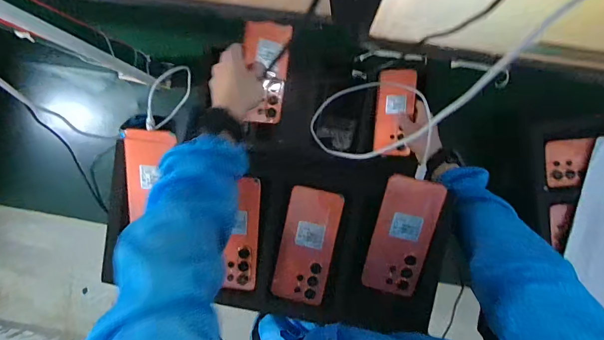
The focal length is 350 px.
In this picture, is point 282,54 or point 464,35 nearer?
point 464,35

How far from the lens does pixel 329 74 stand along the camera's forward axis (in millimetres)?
717

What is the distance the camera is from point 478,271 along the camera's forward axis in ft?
1.46

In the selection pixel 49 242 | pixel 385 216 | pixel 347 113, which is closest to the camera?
pixel 385 216

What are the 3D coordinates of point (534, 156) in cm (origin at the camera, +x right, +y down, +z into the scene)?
(38.4, -2.3, 57.2)

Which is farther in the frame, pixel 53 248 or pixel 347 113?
pixel 53 248

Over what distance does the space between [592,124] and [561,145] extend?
0.172 ft

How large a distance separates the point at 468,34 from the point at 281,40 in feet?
1.03

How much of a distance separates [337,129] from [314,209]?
0.27m

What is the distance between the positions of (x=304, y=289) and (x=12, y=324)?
70.50 inches

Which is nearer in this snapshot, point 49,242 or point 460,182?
point 460,182

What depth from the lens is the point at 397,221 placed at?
46.7cm

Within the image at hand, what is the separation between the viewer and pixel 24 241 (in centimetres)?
174.5

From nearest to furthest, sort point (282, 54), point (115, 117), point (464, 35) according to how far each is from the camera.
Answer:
point (464, 35), point (282, 54), point (115, 117)

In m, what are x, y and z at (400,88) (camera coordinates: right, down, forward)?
(0.194, -0.161, 0.686)

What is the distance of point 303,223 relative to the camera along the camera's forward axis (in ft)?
1.64

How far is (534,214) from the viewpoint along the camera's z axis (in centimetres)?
57.6

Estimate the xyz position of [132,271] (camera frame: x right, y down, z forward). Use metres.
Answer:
(-0.157, 0.094, 0.322)

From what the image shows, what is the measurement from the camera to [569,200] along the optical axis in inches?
22.26

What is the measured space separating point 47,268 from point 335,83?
1.92m

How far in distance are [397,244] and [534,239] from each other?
0.17m

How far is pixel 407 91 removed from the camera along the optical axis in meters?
0.68

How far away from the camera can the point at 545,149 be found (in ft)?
1.87
